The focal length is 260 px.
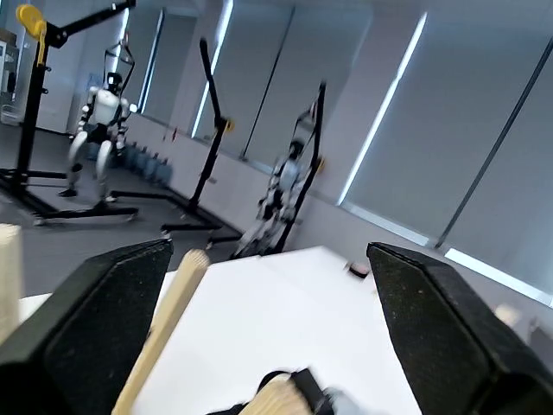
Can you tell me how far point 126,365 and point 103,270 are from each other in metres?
0.03

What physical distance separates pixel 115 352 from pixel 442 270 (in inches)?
3.39

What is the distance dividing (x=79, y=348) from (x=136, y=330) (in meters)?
0.02

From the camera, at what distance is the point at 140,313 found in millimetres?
78

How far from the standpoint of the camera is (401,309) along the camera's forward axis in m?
0.07

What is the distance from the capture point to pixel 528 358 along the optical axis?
0.05m

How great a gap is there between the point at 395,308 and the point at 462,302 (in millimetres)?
21

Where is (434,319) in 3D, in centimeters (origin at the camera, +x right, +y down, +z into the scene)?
(3.7, 2.2, 6.2)

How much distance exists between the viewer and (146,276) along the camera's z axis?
0.08m

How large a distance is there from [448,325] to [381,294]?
0.03 metres

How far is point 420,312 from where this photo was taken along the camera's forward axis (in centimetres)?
6.6

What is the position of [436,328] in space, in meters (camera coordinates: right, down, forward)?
(0.037, 0.024, 0.061)

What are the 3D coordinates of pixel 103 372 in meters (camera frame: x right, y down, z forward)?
(-0.041, 0.034, 0.062)

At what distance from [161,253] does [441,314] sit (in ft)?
0.27

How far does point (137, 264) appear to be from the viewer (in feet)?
0.25

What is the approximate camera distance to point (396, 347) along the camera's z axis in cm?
7.7

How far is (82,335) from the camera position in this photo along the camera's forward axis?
55mm

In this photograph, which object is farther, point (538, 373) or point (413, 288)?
point (413, 288)

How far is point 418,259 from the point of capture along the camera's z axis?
7.2cm
